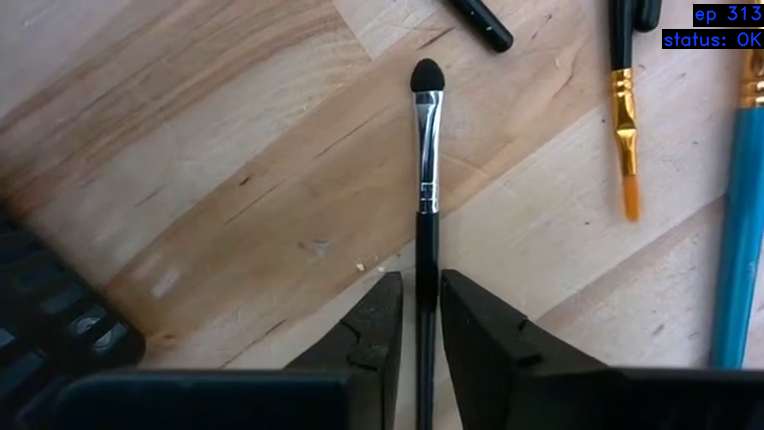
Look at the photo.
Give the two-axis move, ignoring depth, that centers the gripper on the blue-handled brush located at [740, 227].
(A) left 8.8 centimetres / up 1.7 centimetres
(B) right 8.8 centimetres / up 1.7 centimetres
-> B
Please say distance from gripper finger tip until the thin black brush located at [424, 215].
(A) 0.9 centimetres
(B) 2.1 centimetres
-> B
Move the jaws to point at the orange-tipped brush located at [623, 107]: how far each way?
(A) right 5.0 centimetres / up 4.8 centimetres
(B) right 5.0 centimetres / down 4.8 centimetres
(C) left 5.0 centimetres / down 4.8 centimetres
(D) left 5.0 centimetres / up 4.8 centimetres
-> A
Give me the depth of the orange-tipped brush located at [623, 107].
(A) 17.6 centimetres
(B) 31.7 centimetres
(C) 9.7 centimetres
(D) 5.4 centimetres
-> C
